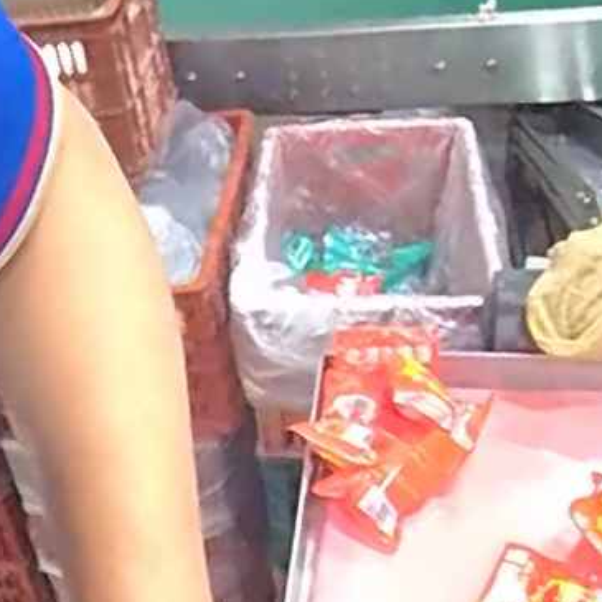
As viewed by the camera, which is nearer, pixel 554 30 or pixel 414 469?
pixel 414 469

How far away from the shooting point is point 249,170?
4.729 ft

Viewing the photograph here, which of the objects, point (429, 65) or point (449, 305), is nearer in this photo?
point (449, 305)

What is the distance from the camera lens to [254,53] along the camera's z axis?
163.9 cm

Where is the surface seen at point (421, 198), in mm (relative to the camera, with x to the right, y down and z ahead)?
(188, -159, 1509)

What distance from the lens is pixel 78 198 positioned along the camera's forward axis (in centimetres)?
35.7

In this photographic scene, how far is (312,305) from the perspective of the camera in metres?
1.111

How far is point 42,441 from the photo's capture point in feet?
1.069

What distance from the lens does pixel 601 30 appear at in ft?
4.888

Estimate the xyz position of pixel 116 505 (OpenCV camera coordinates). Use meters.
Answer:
(-0.060, 0.066, 0.304)

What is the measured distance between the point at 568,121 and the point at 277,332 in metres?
0.950

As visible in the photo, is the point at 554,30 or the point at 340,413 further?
the point at 554,30

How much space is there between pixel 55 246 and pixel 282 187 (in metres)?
1.199

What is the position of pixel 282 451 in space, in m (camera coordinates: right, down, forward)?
(-0.024, 0.199, 1.257)

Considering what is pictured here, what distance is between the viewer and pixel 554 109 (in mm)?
1805

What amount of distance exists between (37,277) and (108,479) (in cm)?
8.4

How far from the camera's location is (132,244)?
0.352 meters

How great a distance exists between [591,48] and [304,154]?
19.25 inches

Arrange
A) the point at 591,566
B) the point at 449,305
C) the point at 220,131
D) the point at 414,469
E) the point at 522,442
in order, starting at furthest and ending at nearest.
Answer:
the point at 220,131
the point at 449,305
the point at 522,442
the point at 414,469
the point at 591,566

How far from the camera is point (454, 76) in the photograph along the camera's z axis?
1539 mm

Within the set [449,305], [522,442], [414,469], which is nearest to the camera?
[414,469]

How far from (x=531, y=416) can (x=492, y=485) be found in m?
0.079

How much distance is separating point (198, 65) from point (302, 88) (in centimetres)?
19.5
